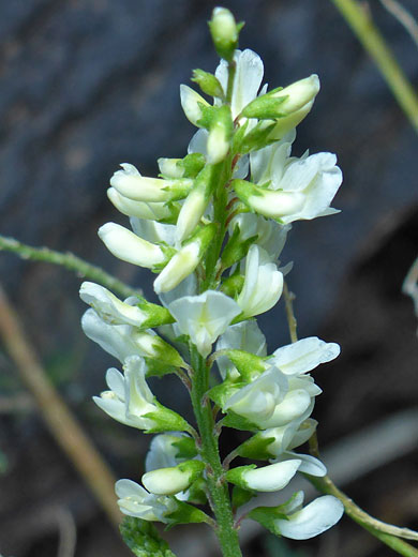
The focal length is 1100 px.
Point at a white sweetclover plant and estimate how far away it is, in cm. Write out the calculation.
Position in the image: (218, 303)
Edge pixels: (226, 12), (226, 556)
Span in pixels = 556 - 12 = 544 px
Real span: about 2.6 cm
Depth = focal length * real span / span in pixels = 1100 * 2.6 / 544 = 5.3 cm
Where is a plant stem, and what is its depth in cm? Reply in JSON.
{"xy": [212, 460], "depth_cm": 5.1}
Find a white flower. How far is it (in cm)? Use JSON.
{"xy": [293, 185], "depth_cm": 5.2}
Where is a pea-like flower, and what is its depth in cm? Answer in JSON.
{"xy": [136, 400], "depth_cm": 5.2}
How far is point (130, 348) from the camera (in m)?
0.053
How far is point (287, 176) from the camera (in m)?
0.052
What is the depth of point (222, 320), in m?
0.050
